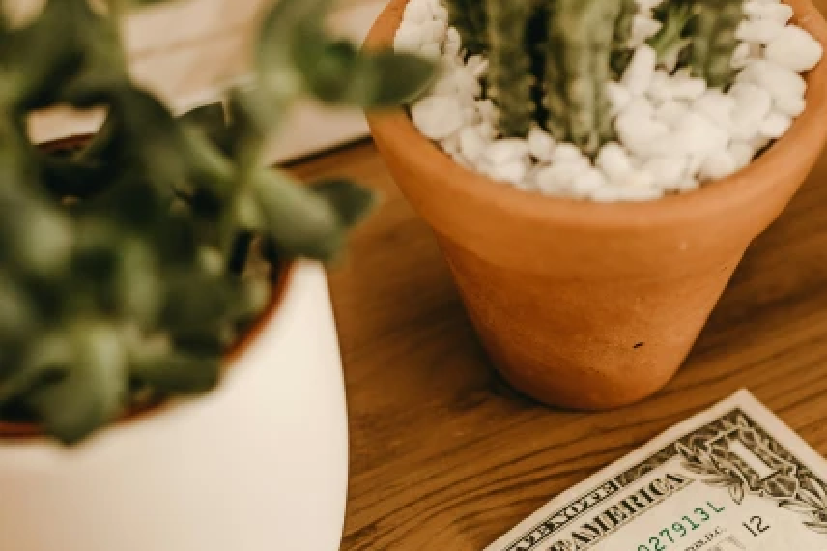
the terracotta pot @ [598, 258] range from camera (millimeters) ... 293
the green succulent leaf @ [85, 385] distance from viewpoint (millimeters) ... 232
